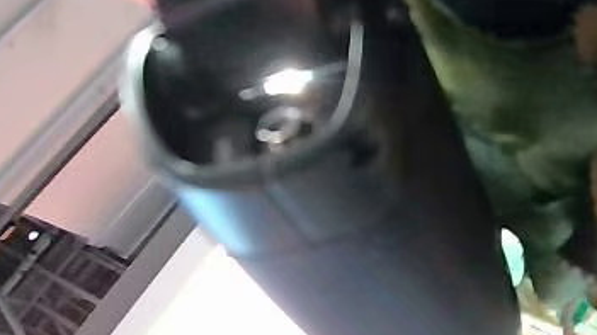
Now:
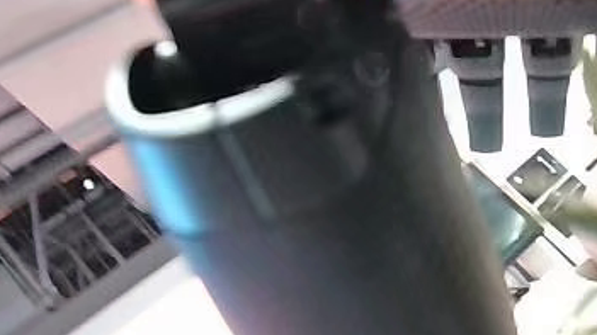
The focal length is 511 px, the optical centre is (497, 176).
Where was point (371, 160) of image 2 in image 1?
on the gripper
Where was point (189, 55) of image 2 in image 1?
on the gripper
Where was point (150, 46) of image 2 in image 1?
on the gripper
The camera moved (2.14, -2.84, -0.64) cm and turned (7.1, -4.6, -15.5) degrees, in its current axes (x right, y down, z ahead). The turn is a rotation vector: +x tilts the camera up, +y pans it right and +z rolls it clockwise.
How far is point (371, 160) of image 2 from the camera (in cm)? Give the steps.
Match in image 1: it moves with the camera, so can't triangulate
Depth ≈ 6.1 cm
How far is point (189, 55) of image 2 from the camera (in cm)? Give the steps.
Match in image 1: it moves with the camera, so can't triangulate
Depth ≈ 5.7 cm
